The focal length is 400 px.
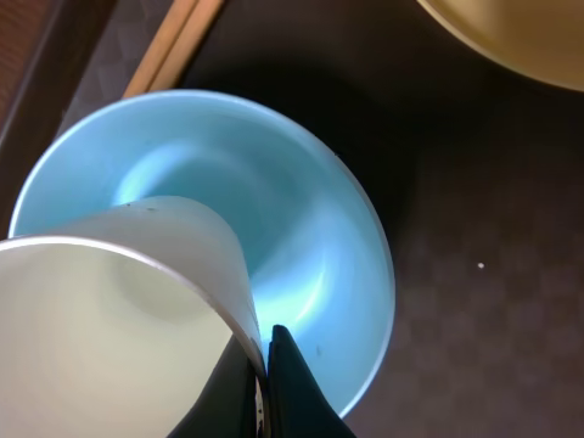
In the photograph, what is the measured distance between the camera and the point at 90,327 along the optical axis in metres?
0.125

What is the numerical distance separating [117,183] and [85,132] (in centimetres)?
3.7

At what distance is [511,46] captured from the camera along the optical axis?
5.40 inches

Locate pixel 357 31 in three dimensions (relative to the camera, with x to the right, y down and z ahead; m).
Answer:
(0.023, -0.067, 0.142)

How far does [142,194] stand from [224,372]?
100 millimetres

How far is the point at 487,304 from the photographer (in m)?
0.163

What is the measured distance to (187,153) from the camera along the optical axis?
147 millimetres

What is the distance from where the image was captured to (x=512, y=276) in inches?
6.30

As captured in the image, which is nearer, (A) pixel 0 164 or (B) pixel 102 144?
(B) pixel 102 144

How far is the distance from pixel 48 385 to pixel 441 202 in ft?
0.476

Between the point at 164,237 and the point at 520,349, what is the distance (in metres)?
0.150

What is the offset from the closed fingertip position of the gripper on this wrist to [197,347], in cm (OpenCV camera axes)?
(-2.5, 1.3, 4.8)

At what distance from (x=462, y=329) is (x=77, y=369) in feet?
0.470

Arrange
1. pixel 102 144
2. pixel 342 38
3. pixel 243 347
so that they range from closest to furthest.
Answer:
1. pixel 243 347
2. pixel 102 144
3. pixel 342 38

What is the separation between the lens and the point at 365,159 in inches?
5.98

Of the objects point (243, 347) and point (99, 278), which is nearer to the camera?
point (243, 347)

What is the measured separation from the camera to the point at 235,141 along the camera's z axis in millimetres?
144

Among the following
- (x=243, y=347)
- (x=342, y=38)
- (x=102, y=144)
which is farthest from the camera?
(x=342, y=38)

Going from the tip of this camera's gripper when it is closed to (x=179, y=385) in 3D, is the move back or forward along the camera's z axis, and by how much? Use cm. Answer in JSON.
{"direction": "forward", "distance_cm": 3.5}

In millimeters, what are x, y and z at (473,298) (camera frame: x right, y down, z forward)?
(71, 31, 163)

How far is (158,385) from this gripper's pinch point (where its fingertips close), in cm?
5.3

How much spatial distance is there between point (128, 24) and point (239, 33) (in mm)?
42

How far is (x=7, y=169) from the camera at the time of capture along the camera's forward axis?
155mm

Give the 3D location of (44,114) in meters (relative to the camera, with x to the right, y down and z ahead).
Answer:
(-0.100, -0.042, 0.150)

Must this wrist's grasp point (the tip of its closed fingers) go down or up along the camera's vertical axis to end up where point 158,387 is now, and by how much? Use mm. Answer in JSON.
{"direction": "down", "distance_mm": 22}

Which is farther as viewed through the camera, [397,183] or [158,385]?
[397,183]

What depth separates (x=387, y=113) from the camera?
14.8cm
